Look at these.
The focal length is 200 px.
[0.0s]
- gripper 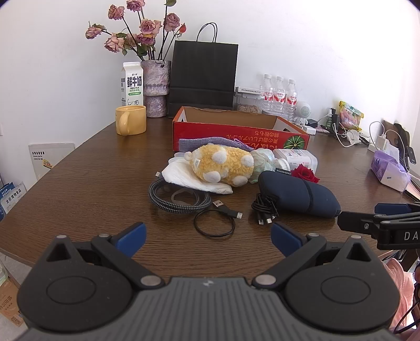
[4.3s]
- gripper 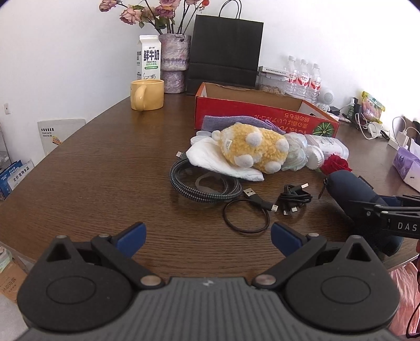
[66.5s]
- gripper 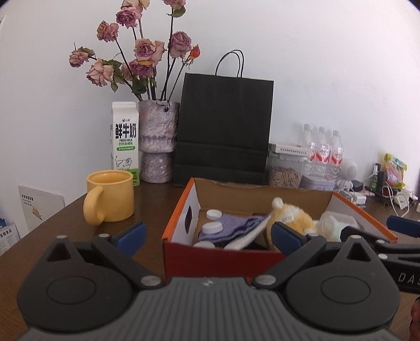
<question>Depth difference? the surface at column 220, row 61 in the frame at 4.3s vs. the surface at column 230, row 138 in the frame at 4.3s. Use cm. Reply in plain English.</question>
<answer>Roughly 39.4 cm.</answer>
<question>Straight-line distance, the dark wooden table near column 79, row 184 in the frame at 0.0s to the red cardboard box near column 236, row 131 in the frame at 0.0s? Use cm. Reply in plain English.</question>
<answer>About 33.3 cm, straight-line.</answer>
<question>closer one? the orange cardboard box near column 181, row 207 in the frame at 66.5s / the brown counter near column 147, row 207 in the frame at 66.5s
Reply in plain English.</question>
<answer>The orange cardboard box is the nearer one.</answer>
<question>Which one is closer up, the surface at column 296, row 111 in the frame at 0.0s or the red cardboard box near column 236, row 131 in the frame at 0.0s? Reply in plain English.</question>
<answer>the red cardboard box near column 236, row 131 in the frame at 0.0s</answer>
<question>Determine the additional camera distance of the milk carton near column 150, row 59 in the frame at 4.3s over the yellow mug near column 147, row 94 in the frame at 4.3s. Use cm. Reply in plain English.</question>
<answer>Around 10.9 cm deeper.</answer>
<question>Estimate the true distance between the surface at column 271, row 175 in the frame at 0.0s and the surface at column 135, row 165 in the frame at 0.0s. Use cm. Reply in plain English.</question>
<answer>Somewhere around 25.3 cm.</answer>
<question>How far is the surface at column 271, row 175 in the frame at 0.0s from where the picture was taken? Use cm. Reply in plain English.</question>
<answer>It's about 27.1 cm away.</answer>
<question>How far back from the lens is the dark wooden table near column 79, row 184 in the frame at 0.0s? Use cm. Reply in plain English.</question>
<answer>29.0 cm or so.</answer>
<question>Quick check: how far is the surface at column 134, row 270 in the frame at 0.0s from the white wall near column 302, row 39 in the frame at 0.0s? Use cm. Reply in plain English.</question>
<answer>The distance is about 105.6 cm.</answer>
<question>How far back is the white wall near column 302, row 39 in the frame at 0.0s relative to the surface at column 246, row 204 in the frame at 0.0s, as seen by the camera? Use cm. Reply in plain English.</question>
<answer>About 41.6 cm.</answer>
